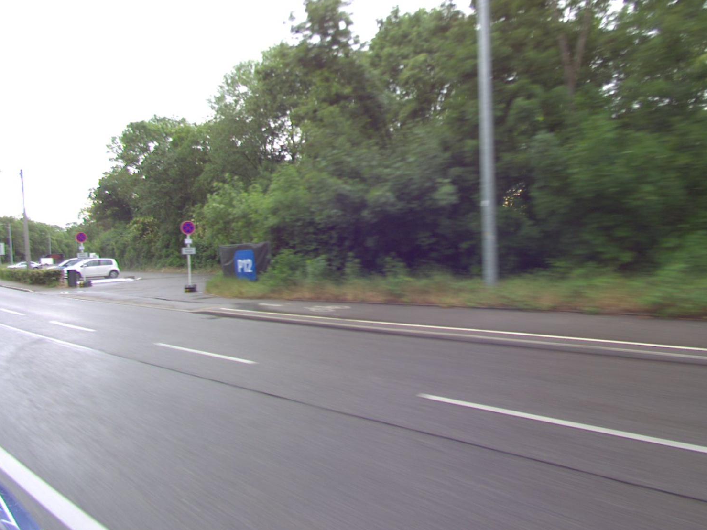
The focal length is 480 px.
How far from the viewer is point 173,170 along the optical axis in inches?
1990

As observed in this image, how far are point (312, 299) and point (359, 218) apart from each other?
2.97 metres

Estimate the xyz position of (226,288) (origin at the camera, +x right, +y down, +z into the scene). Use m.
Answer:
(-5.14, 0.93, 19.58)

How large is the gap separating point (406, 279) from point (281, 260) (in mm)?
7511

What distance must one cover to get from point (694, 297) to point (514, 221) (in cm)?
539

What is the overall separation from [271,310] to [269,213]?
6416mm

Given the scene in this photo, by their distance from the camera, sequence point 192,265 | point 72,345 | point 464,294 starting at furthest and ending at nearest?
point 192,265
point 464,294
point 72,345

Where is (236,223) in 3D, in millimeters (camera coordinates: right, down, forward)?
(-5705, -1958, 23629)

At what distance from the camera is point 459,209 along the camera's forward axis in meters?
15.3

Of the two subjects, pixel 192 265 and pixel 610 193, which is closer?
pixel 610 193

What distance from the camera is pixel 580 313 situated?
32.1 feet

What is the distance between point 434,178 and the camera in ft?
45.9

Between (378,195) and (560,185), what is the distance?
4.67m

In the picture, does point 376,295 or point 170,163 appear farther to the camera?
point 170,163

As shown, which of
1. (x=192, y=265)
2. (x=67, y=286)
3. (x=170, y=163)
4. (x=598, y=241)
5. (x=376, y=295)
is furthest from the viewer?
(x=170, y=163)

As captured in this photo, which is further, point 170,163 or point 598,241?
point 170,163

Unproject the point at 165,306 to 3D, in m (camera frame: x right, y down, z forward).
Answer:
(-6.93, 1.46, 17.96)

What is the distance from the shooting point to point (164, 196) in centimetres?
5156

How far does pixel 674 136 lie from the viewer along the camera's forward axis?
1082cm

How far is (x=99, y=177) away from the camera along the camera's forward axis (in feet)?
217

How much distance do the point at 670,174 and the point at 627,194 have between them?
1165 mm

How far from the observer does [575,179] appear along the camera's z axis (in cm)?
1117

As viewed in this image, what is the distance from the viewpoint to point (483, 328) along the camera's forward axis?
9.07 metres
